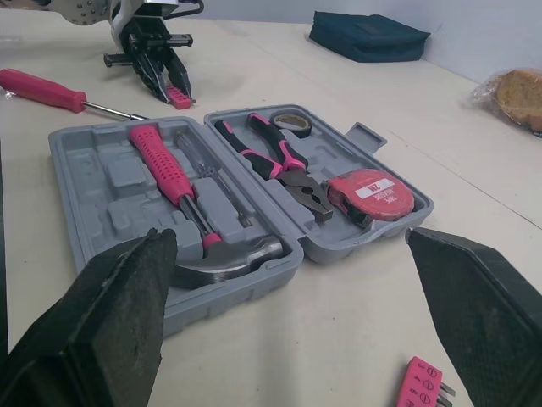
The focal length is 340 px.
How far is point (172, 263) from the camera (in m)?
0.10
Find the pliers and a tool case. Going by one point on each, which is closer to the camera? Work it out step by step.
Pliers: at (289, 170), depth ≈ 27.7 cm
Tool case: at (113, 201), depth ≈ 21.9 cm
Comparison: 21.9 < 27.7
Closer to the camera: tool case
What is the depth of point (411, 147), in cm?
37.4
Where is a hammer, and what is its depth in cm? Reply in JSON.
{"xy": [226, 262], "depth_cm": 18.5}
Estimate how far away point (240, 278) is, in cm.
17.7
